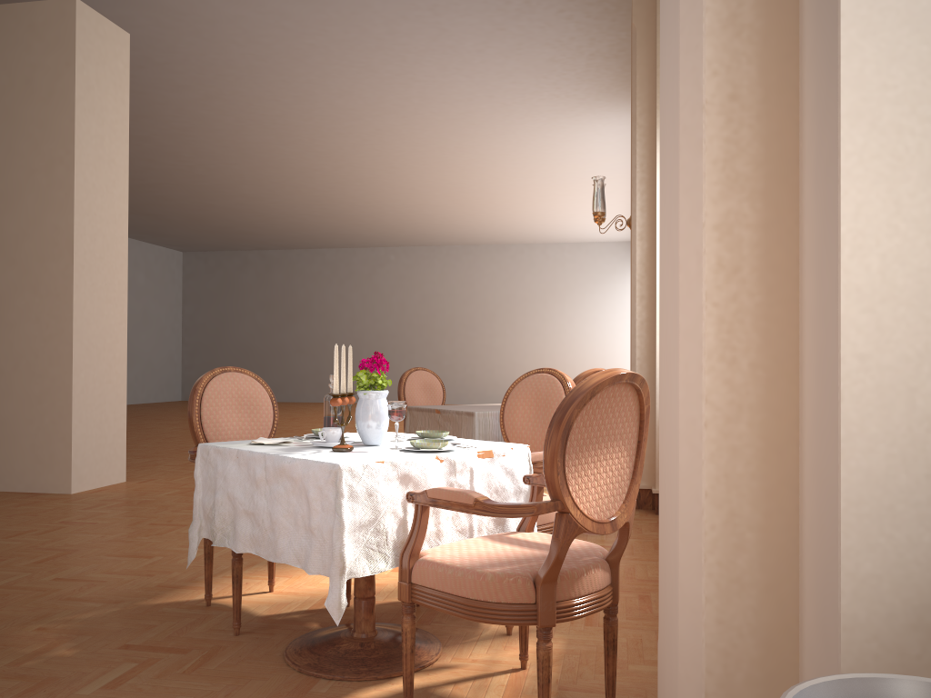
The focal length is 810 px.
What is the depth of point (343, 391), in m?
2.386
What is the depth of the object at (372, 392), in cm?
259.4
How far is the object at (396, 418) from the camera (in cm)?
271.2
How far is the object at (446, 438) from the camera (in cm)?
281.0
